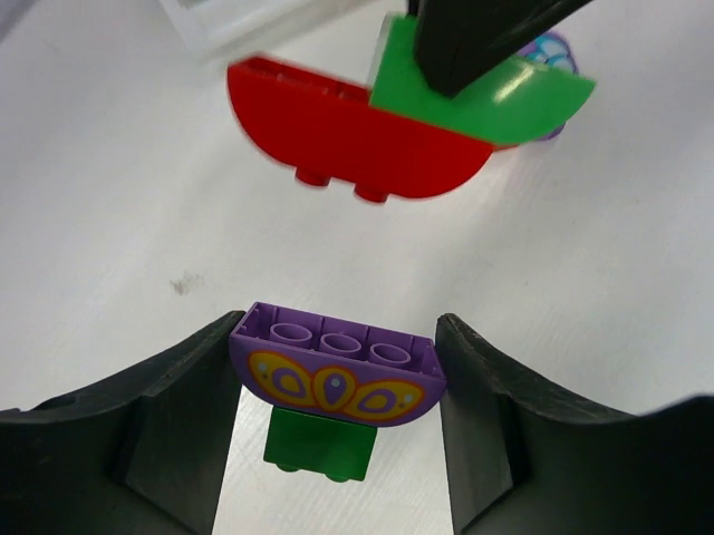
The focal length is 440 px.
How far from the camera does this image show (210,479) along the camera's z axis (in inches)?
4.40

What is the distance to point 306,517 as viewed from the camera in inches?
10.31

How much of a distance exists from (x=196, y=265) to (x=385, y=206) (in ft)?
0.44

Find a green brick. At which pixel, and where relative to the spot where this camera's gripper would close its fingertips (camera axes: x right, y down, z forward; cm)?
(318, 446), offset (-0.5, 3.4, -2.0)

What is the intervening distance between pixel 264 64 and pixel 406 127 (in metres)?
0.04

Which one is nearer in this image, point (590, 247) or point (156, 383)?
point (156, 383)

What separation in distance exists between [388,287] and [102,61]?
0.28 meters

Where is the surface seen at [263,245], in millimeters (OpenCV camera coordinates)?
(-60, -19, 296)

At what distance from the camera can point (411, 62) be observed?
94 mm

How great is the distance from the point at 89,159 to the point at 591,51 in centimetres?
37.1

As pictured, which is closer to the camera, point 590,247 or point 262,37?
point 590,247

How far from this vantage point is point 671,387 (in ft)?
0.84

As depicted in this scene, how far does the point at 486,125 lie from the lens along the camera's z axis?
9.8 cm

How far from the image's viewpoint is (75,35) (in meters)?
0.34

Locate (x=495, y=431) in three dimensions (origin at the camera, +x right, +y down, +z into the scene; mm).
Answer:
(27, 29, 80)

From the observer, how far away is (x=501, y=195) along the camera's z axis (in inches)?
11.34

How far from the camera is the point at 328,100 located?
0.320 feet

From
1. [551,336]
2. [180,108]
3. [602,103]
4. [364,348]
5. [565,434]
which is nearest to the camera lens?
[565,434]
